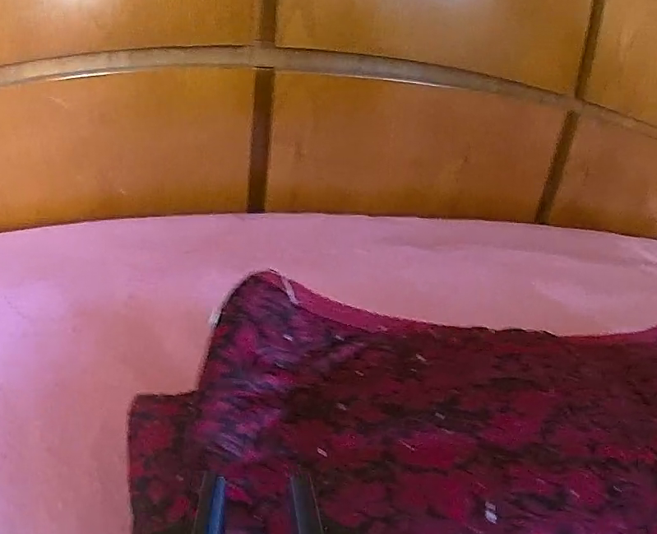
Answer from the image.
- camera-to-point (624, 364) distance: 23.8 cm
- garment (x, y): (506, 473)
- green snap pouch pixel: Green snap pouch not visible
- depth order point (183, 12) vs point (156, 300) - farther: Point (183, 12)
